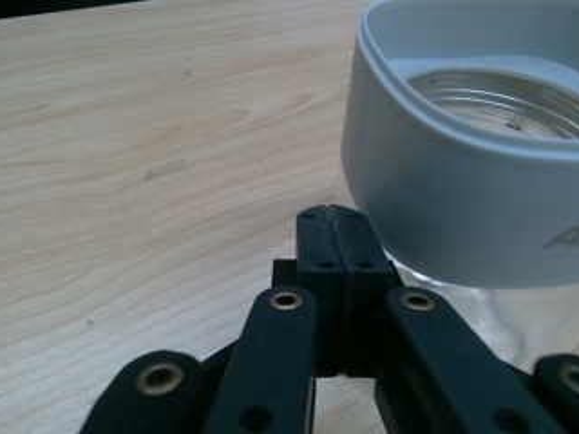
The camera depth at the spot at (284, 373) is 55 millimetres.
In the depth comparison of the spot at (313, 235) and the spot at (265, 322), the closer one is the spot at (265, 322).
Along the camera's viewing axis, the spot at (286, 348) is 60 millimetres out.
The range from the camera to the spot at (346, 279) is 82 millimetres.
Straight-line distance, the spot at (422, 335) to the spot at (313, 235): 46 millimetres.
In the real scene, the spot at (286, 348) and the spot at (346, 279) are separated by 26 millimetres, point to point.
